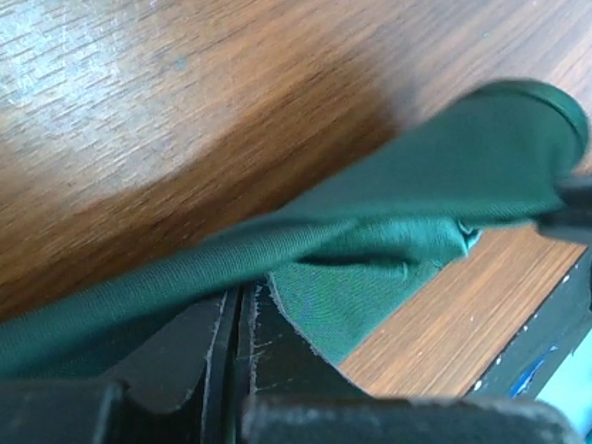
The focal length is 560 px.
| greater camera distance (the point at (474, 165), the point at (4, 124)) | The point at (474, 165) |
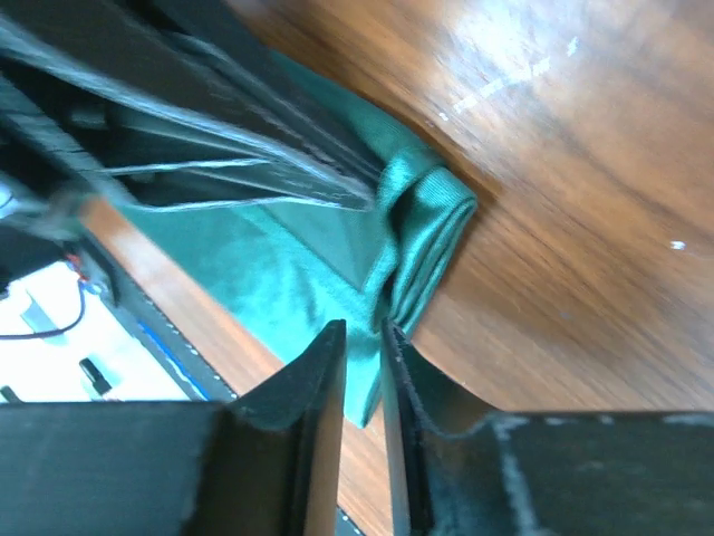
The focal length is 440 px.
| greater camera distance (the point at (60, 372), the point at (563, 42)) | The point at (60, 372) |
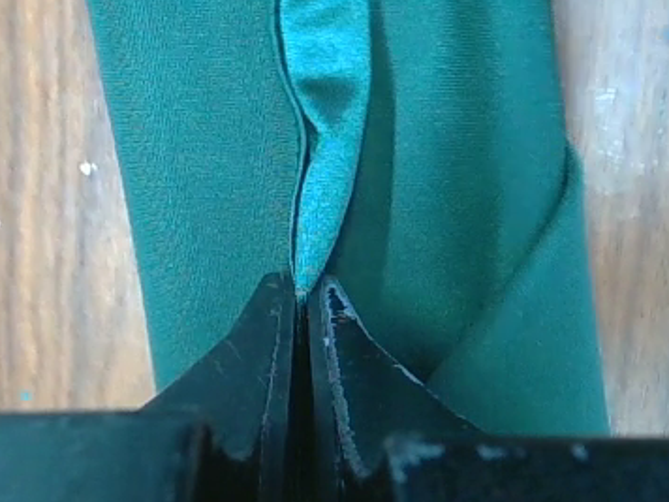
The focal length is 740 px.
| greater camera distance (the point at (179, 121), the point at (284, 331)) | The point at (179, 121) |
